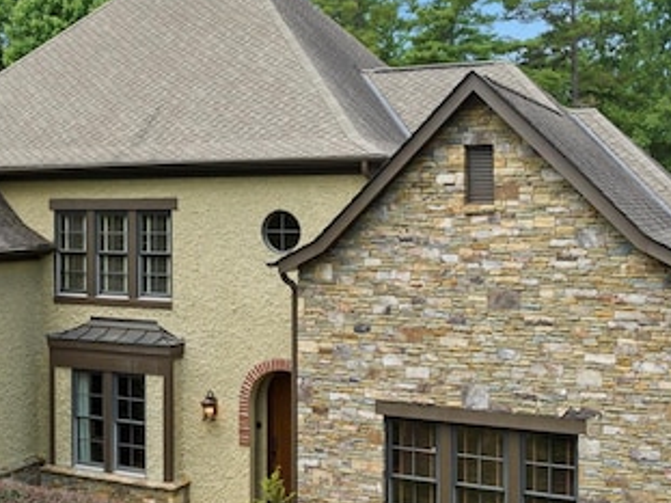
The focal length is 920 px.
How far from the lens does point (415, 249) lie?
11540 mm

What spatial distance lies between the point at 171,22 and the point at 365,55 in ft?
13.8

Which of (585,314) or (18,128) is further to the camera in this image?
(18,128)

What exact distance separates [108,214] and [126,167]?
109 cm

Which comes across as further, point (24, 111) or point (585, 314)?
point (24, 111)

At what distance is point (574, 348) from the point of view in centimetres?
1094

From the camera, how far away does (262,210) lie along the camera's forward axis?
48.4 ft

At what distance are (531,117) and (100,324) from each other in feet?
27.9

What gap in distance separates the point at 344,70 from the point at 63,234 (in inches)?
232

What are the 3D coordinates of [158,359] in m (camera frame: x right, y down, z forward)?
(-2.95, 1.79, 15.09)

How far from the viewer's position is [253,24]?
16695 millimetres

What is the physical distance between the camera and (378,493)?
11.8 meters

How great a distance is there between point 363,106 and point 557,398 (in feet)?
21.9

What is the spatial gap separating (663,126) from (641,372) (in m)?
22.1

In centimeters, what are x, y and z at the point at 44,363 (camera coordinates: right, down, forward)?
(-525, 202, 1618)

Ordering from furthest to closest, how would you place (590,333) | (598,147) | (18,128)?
(18,128) → (598,147) → (590,333)

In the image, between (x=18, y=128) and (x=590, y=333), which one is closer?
(x=590, y=333)

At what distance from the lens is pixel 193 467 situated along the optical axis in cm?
1526

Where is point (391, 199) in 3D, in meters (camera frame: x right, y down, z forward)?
(0.69, -0.65, 11.58)

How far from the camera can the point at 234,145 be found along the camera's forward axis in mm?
14865

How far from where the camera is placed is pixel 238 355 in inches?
588

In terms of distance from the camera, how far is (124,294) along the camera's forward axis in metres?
15.9

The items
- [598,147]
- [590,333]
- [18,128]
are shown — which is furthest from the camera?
[18,128]
